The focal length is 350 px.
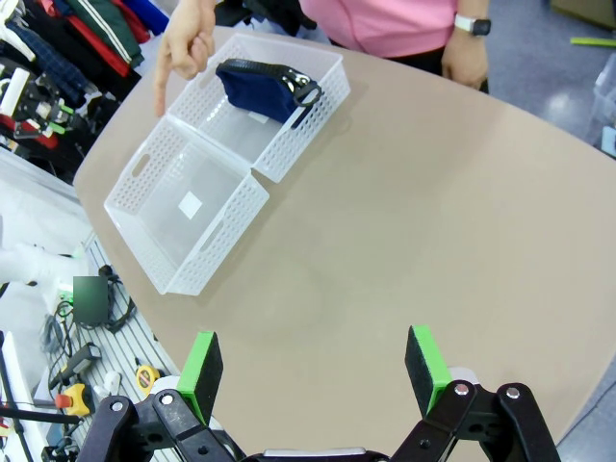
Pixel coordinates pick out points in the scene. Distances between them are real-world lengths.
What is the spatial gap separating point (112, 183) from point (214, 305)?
0.479m

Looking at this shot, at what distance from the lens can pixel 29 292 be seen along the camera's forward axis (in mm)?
1210

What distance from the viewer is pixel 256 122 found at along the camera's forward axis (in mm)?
589

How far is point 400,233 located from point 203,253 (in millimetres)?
267

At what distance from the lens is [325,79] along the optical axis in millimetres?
459

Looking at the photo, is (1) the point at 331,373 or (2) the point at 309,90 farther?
(2) the point at 309,90

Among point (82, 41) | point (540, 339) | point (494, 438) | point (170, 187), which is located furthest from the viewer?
point (82, 41)

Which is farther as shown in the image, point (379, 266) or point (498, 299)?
point (379, 266)

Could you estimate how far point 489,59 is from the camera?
1.442 m

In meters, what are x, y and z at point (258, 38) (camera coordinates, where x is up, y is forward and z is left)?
(0.366, 0.571, 0.092)

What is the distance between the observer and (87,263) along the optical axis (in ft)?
3.010

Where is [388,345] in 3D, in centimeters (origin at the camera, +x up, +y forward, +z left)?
(-12.3, 38.1, -9.1)

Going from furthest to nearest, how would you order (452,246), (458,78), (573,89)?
(573,89) > (458,78) > (452,246)

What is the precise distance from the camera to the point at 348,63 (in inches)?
21.67

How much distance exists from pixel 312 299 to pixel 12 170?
2.039m

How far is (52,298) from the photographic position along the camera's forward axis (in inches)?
31.33

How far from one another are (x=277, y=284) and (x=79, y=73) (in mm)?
1748

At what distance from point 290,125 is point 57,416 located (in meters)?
0.796

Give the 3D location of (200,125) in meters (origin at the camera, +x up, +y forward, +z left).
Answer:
(0.224, 0.656, 0.216)

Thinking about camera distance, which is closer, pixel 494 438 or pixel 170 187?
pixel 494 438

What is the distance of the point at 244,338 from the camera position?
46.2 centimetres

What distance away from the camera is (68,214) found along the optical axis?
1.738m

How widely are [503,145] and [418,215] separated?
0.493ft
